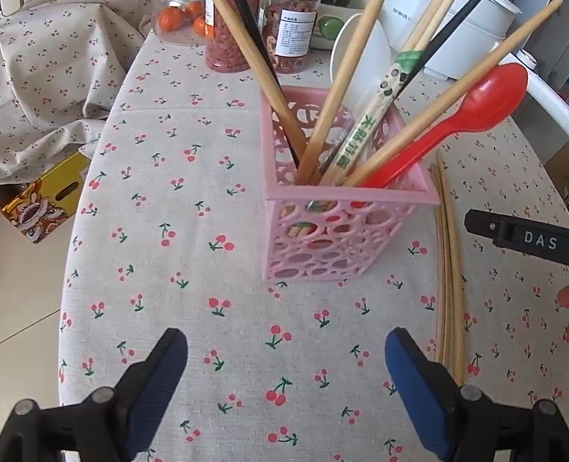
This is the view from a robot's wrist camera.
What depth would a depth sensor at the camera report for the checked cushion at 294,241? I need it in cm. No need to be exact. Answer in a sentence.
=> I don't see the checked cushion anywhere in the frame.
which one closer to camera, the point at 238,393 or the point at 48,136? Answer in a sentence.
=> Depth-wise, of the point at 238,393 and the point at 48,136, the nearer is the point at 238,393.
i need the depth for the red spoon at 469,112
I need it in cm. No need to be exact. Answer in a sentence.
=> Seen from the camera, the red spoon at 469,112 lies at a depth of 11 centimetres.
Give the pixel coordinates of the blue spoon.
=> I can't spot any blue spoon.
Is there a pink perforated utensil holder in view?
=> Yes
